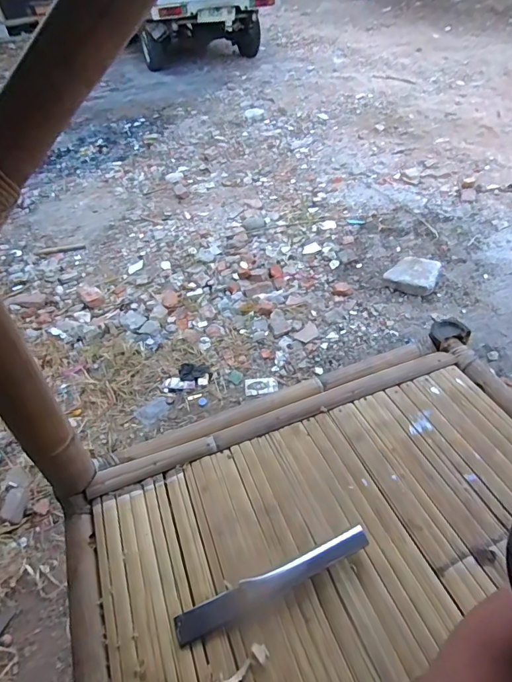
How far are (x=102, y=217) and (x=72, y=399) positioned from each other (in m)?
1.338

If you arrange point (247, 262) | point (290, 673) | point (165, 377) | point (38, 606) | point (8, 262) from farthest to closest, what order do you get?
point (8, 262) → point (247, 262) → point (165, 377) → point (38, 606) → point (290, 673)

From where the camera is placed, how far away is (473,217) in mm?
2065

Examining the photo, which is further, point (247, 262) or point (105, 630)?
point (247, 262)

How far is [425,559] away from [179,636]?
1.100 feet

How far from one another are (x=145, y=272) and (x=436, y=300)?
1.343 m

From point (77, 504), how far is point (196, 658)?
285 mm

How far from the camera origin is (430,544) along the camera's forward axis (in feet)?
1.876

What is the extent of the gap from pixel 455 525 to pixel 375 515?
0.109 meters

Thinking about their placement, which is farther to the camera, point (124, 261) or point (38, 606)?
point (124, 261)

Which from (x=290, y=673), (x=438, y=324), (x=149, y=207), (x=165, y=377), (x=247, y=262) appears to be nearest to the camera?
(x=290, y=673)

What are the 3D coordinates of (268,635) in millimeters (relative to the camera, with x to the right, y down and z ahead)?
(15, 364, 512)

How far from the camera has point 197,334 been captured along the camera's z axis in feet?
5.701

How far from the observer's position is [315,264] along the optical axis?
6.417ft

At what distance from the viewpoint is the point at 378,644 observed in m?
0.498

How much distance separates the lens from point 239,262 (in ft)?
6.535

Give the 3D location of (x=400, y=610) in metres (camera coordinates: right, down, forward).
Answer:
(0.181, 0.338, 0.518)

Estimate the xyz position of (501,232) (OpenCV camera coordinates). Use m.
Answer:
(1.158, -0.514, 1.960)

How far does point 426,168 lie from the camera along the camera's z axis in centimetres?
246.9

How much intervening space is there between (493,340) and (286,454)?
49.39 inches

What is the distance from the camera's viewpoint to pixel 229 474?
0.664 m

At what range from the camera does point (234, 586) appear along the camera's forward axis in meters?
0.553
